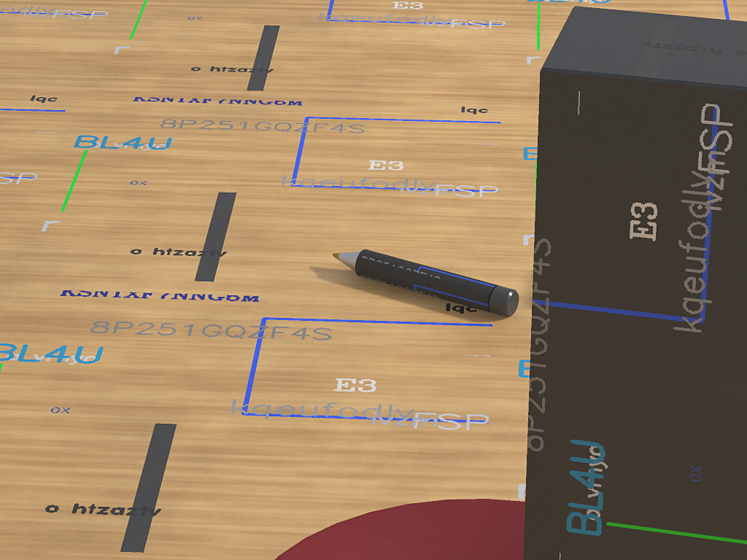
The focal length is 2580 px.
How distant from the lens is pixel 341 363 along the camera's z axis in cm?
122.2

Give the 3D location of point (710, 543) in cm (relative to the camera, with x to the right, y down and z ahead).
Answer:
(10.0, 7.8, 76.5)

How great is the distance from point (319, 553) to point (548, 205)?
1.119ft

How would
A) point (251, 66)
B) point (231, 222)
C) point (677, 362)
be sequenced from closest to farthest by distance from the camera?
point (677, 362) → point (231, 222) → point (251, 66)

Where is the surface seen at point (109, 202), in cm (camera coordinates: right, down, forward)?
(-14.1, -4.2, 138.4)

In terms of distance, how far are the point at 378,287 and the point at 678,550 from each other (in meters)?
0.54

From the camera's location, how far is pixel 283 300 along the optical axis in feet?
4.20

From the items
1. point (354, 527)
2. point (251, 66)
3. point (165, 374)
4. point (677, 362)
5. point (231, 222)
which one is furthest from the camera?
point (251, 66)

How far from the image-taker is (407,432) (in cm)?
116.4

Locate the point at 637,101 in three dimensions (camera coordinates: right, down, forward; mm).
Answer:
(73, -49, 709)

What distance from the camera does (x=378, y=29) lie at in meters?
1.61

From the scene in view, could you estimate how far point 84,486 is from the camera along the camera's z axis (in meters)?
1.12

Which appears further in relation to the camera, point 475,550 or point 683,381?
point 475,550

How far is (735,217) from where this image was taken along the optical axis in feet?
2.35

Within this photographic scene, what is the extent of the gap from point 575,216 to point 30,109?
2.672 ft

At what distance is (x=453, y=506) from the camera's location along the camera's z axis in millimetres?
1064

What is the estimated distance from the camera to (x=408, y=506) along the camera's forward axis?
1.06 metres

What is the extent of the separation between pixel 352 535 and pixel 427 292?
0.25m

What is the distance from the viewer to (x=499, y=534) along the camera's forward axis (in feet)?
3.47

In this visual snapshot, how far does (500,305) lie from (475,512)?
0.21 meters

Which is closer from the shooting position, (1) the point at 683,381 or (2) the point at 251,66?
(1) the point at 683,381

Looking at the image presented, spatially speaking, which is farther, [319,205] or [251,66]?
[251,66]

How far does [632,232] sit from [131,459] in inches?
18.19
